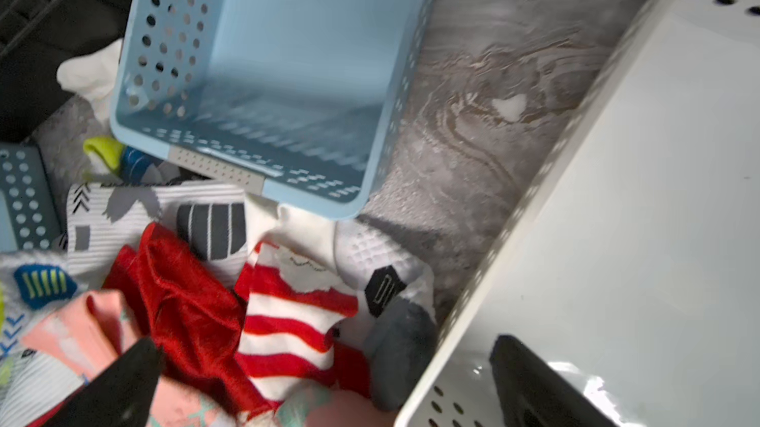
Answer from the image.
how far do I still have to push forward to be even with the striped red-white sock
Measure in centimetres. A rough figure will do. Digits only. -> 11
In the left-right direction, how far is the striped red-white sock from the fingers (centimetres)? A rough figure will do. -> left: 2
